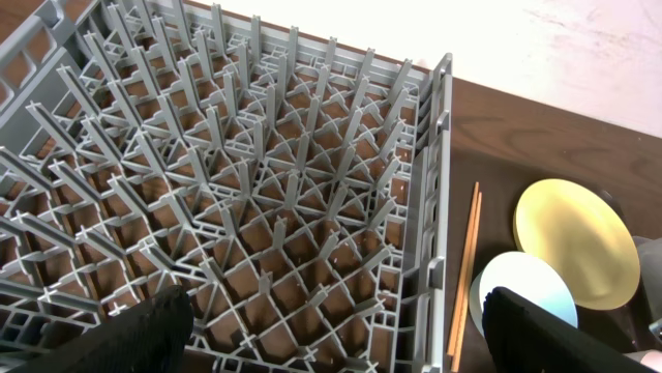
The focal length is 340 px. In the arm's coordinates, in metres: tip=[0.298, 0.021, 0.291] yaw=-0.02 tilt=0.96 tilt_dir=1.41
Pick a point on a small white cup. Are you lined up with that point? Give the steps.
Small white cup: at (515, 270)
Spot straight below the gripper: (277, 347)
Offset right in the picture ~ 0.275 m
Offset up in the picture ~ 0.086 m
Picture right, in the arm's axes = (cos(yaw), sin(yaw)) = (cos(-0.02), sin(-0.02)) = (1.000, -0.020)
Picture up, in the arm's axes = (-sin(yaw), cos(yaw)) = (0.020, 1.000)
Move = offset right * picture right + offset up * picture up = 0.275 * (1.000, -0.020) + 0.086 * (0.020, 1.000) = (0.277, 0.080) m
Goal = tip + move = (0.298, 0.021) + (0.277, 0.080) = (0.575, 0.101) m
Length of the move = sqrt(0.277**2 + 0.080**2) = 0.288 m
Lined up (within 0.02 m)? 0.288 >= 0.02, so no
